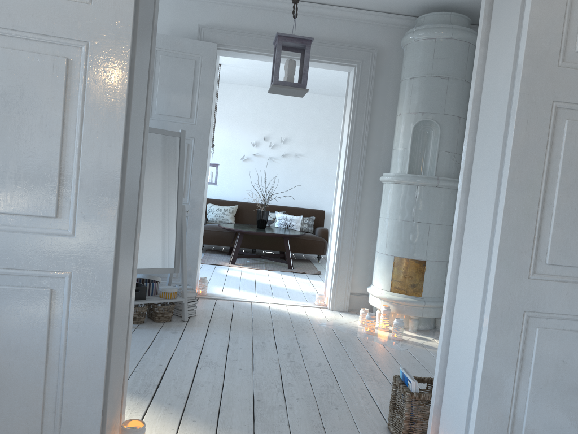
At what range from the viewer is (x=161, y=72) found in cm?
442

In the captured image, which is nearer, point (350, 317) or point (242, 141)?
point (350, 317)

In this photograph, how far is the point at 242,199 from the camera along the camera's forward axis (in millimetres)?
8678

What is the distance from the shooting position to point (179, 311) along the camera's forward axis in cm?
403

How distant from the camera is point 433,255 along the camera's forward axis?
4258mm

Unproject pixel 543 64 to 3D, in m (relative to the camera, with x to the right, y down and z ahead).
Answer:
(0.85, -0.54, 1.66)

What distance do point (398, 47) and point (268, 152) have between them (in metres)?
4.18

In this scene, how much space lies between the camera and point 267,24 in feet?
15.1

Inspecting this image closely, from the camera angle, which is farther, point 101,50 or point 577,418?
point 577,418

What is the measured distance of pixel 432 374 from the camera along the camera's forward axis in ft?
10.8

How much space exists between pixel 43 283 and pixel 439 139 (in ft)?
11.4

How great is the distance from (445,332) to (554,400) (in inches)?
18.2

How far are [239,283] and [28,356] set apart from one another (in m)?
4.12

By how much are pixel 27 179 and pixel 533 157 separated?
1635mm

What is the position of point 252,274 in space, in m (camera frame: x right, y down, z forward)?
(-0.47, 0.61, 6.38)

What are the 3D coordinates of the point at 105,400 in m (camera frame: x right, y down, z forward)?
(-0.63, 0.60, 1.73)

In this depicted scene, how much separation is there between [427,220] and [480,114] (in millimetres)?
2336

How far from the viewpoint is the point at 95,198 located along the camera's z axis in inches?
62.4

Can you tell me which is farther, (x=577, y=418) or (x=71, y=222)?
(x=577, y=418)

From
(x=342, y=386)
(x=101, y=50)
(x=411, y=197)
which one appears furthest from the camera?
(x=411, y=197)

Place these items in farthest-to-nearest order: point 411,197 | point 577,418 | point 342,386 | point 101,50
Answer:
point 411,197 > point 342,386 > point 577,418 > point 101,50

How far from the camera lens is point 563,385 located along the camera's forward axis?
5.77 ft

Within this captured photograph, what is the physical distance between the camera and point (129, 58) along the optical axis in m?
1.57
